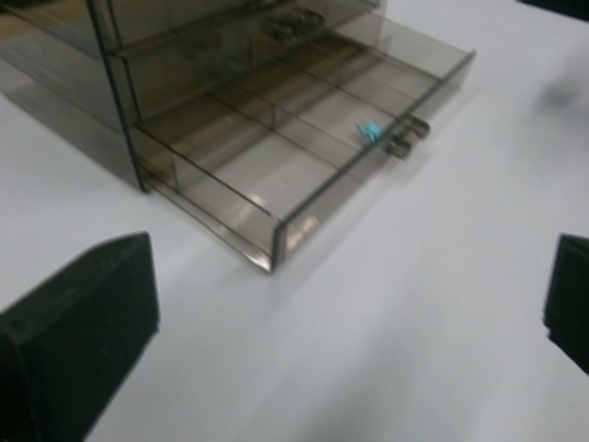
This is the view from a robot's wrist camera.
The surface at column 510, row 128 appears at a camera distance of 0.270 m.
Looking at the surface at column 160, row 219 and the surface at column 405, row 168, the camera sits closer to the surface at column 160, row 219.
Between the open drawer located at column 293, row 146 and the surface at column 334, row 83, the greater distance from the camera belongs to the surface at column 334, row 83.
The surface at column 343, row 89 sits 0.283 m from the camera.
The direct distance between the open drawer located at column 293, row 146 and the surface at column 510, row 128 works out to 0.156 m.
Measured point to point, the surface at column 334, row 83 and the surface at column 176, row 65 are 0.139 m apart.
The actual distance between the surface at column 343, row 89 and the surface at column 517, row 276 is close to 0.171 m.
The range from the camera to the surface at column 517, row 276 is 0.186 m.
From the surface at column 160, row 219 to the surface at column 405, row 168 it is 0.138 m.
